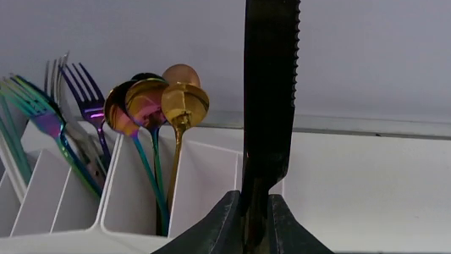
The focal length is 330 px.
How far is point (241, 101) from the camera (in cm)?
45.0
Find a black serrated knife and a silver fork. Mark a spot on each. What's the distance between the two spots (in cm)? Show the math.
Black serrated knife: at (272, 22), depth ~ 11.0 cm
Silver fork: at (53, 83), depth ~ 27.3 cm
Difference in the image plane ~ 18.1 cm
Depth difference = 27.3 - 11.0 = 16.3 cm
Distance = sqrt(difference in the image plane**2 + depth difference**2) = sqrt(18.1**2 + 16.3**2) = 24.4 cm
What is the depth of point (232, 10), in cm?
32.1
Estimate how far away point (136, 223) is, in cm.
29.8
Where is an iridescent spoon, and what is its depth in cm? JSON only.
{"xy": [117, 118], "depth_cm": 26.7}
